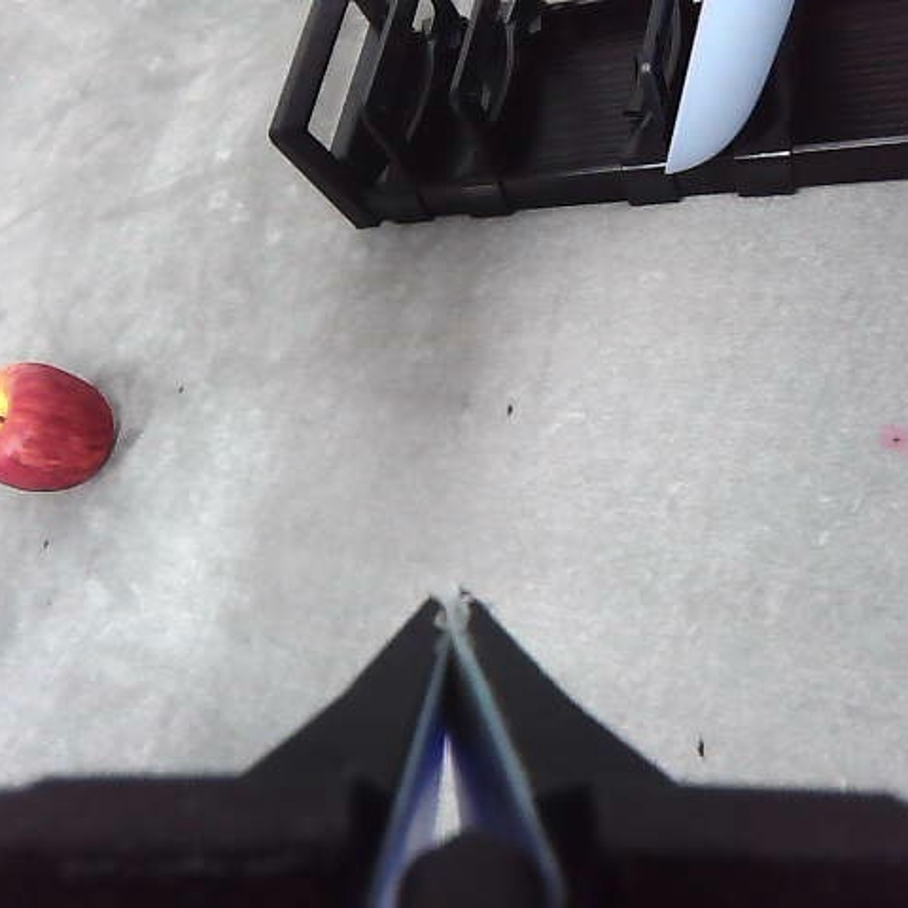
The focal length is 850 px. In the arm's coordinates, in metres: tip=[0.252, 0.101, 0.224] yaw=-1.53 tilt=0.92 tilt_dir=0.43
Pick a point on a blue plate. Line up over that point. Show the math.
Blue plate: pixel (729, 78)
Where the gripper would land: (720, 763)
Gap right in the picture ≈ 0.050 m
Gap up in the picture ≈ 0.194 m
Picture right, in the arm's axes = (cos(yaw), sin(yaw)) = (cos(-1.53), sin(-1.53)) = (0.041, -0.999)
Picture up, in the arm's axes = (-sin(yaw), cos(yaw)) = (0.999, 0.041)
Move = gap right × picture right + gap up × picture up = 0.050 × (0.041, -0.999) + 0.194 × (0.999, 0.041) = (0.196, -0.042) m
New position = tip + move = (0.252, 0.101) + (0.196, -0.042) = (0.448, 0.059) m
Distance to move = √(0.196² + (-0.042)²) = 0.200 m
Already lined up (within 0.02 m)? 0.200 ≥ 0.02, so no
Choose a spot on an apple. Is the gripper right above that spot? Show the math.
Apple: pixel (40, 428)
Where the gripper would land: (720, 763)
Gap right in the picture ≈ -0.326 m
Gap up in the picture ≈ 0.178 m
Picture right, in the arm's axes = (cos(yaw), sin(yaw)) = (cos(-1.53), sin(-1.53)) = (0.041, -0.999)
Picture up, in the arm's axes = (-sin(yaw), cos(yaw)) = (0.999, 0.041)
Move = gap right × picture right + gap up × picture up = -0.326 × (0.041, -0.999) + 0.178 × (0.999, 0.041) = (0.164, 0.333) m
New position = tip + move = (0.252, 0.101) + (0.164, 0.333) = (0.416, 0.434) m
Distance to move = √(0.164² + 0.333²) = 0.371 m
Lined up (within 0.02 m)? 0.371 ≥ 0.02, so no
